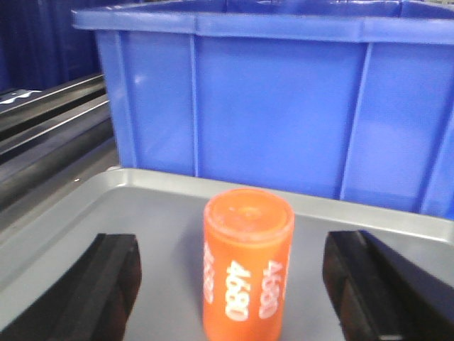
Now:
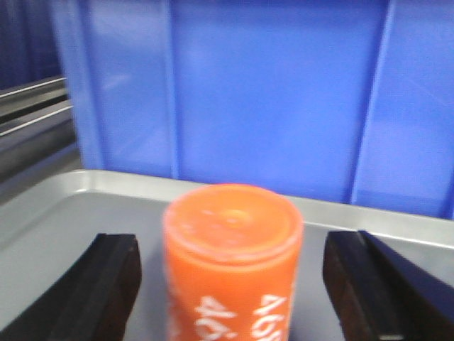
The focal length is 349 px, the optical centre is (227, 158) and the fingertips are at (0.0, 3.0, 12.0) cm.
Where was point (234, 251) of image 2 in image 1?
[250, 234]
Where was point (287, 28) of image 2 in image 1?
[287, 60]
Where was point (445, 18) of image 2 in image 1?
[413, 55]
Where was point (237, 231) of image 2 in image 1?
[251, 222]
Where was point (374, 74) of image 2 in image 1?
[358, 94]
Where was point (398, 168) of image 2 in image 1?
[378, 169]
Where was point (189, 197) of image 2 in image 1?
[219, 198]
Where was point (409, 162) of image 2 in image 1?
[388, 164]
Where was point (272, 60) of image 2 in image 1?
[275, 84]
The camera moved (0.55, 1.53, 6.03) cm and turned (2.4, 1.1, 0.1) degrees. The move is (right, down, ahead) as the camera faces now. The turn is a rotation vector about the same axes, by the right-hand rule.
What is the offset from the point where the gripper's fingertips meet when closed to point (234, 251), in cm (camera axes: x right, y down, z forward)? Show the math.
Match in image 1: (250, 234)
Lens distortion: small, but the parallax is too slight for a reliable depth
Depth ≈ 10.1 cm
Right of the camera = (x - centre x) · depth / focal length = (234 - 227) · 10.1 / 349 = 0.2 cm
Down from the camera = (y - centre y) · depth / focal length = (251 - 158) · 10.1 / 349 = 2.7 cm
Offset = (right, down, depth) - fingertips = (0.2, 2.7, 10.1) - (0.0, 3.0, 12.0) = (0.2, -0.3, -1.9) cm
Between the fingers? maybe
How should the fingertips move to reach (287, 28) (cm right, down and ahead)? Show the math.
Match in image 1: (287, 60)
Lens distortion: small
With the camera's turn undone = (287, 60) rotated by (-2.4, -1.1, -0.1) degrees = (279, 76)
Parallax in y = 76 - 28 = 48 px
Pixels from centre = 76 - 158 = -82 px
Depth = (focal length · move down - pixels from centre · move ahead) / parallax = (349 · 1.53 - (-82) · 6.03) / 48 = (533.97 - (-494.46)) / 48 = 1028.43 / 48 = 21.4 cm
Right of the camera = (x - centre x) · depth / focal length = (287 - 227) · 21.4 / 349 = 3.7 cm
Down from the camera = (y - centre y) · depth / focal length = (28 - 158) · 21.4 / 349 = -8.0 cm
Offset = (right, down, depth) - fingertips = (3.7, -8.0, 21.4) - (0.0, 3.0, 12.0) = (3.7, -11.0, 9.4) cm
Between the fingers? no
